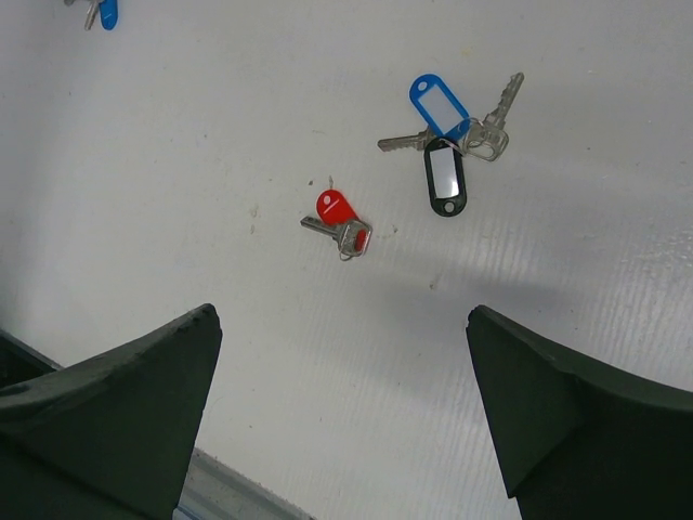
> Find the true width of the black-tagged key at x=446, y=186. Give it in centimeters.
Around 2.1cm across.
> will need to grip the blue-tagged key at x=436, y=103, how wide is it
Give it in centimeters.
Something like 2.2cm.
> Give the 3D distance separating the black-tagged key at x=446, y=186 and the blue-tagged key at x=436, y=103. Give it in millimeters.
Around 53mm, point to point.
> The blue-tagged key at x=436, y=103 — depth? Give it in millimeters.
That's 258mm.
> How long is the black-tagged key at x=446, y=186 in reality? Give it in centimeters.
It measures roughly 4.6cm.
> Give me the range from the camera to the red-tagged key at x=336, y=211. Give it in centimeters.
Around 28.8cm.
